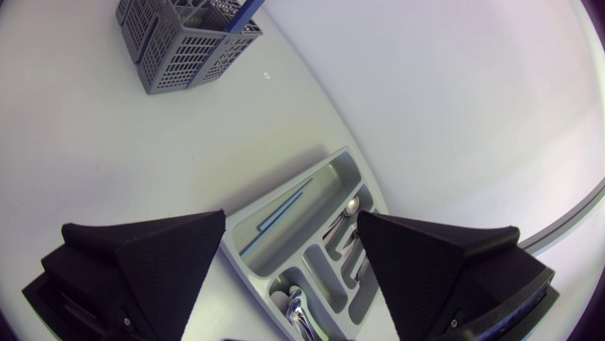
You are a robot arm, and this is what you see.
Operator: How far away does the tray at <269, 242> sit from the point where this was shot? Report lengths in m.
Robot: approximately 0.292 m
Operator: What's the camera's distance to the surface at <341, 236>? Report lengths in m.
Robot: approximately 0.399 m
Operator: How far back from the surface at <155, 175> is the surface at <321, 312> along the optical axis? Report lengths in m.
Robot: approximately 0.066 m
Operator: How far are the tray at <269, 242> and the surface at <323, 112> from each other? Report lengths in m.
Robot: approximately 0.421 m
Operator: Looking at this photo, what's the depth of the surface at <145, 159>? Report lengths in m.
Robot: approximately 0.200 m
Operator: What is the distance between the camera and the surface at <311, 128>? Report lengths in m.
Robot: approximately 0.515 m
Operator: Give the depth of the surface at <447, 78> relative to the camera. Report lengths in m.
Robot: approximately 0.512 m
